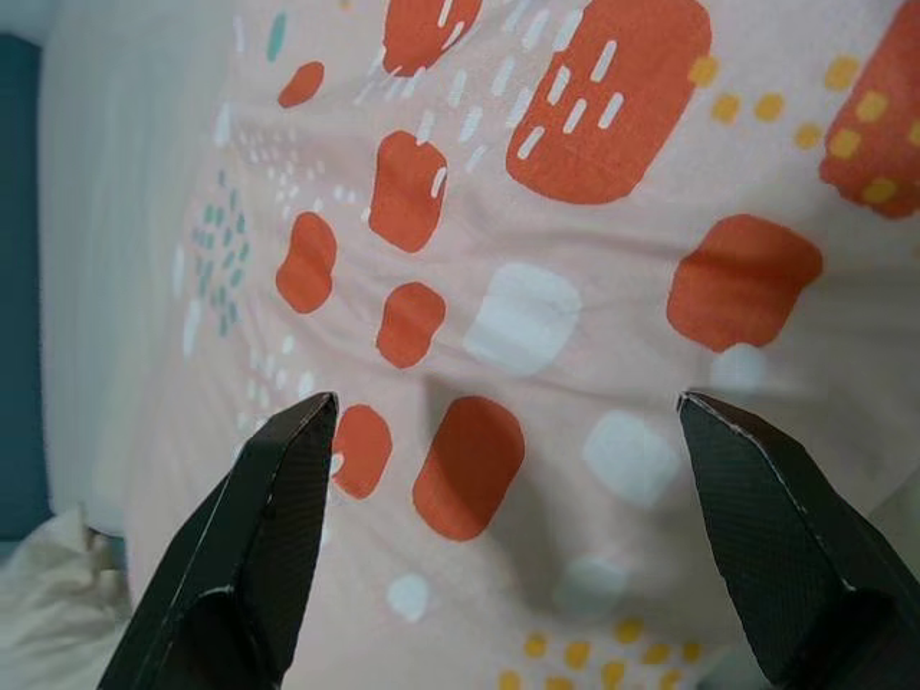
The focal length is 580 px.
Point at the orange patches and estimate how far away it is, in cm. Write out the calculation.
Pixel: (475, 459)
Opposite edges: (436, 532), (499, 406)
Size in the image = √((499 - 436)² + (532 - 406)²) = 141 px
Physical size ≈ 3.6 cm
Distance from the camera = focal length · physical size / size in the image = 580 · 3.6 / 141 = 14.8 cm
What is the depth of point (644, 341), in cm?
12.1
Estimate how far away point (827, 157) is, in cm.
10.0
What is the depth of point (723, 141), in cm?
10.8
